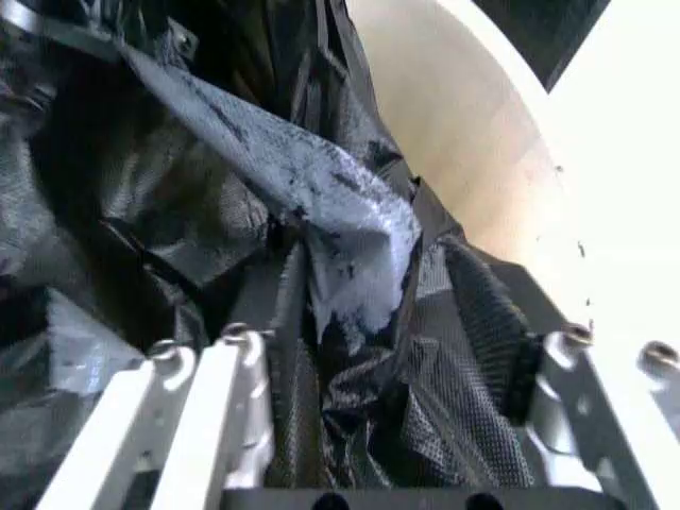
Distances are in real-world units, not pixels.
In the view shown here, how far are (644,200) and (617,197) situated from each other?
0.022 metres

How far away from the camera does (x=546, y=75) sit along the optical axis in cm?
30.4

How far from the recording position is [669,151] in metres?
0.328

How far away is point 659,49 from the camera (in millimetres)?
313

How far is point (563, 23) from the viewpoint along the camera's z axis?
0.288 meters

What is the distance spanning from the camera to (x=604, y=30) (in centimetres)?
32.8

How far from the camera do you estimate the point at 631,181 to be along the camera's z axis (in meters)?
0.349

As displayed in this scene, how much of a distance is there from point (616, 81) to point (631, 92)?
1.6 cm

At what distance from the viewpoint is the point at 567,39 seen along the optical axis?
292 mm

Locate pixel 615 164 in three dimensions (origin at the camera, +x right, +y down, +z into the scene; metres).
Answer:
(0.290, -0.073, 0.351)

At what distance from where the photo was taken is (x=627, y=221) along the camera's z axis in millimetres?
360

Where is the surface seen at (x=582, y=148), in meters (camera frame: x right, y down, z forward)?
(0.263, -0.087, 0.361)

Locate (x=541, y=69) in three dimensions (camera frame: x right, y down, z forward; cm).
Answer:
(18.4, -12.6, 30.4)

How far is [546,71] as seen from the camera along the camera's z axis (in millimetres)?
303

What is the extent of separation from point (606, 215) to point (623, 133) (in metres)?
0.065
